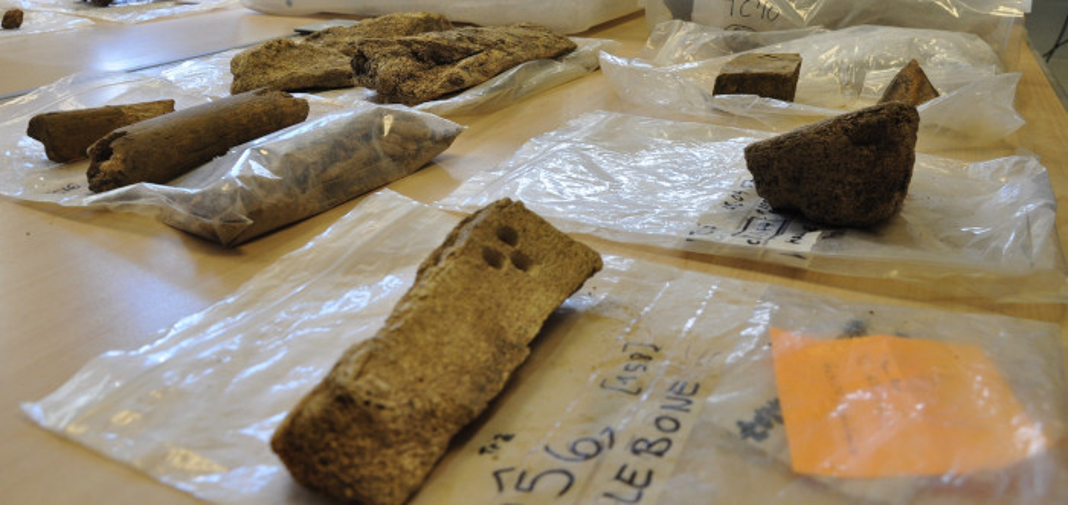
the camera and the flat bone fragment located at x=450, y=58 less than 100 centimetres apart?
A) Yes B) No
A

Guess how far the spot at x=891, y=131 is from the lens.
A) 93 centimetres B) 9 centimetres C) 43 centimetres D) 20 centimetres
C

Could you estimate how far the dark encrusted stone-like fragment located at x=839, y=167 is from the camera?
A) 21 centimetres B) 43 centimetres C) 10 centimetres D) 90 centimetres
B

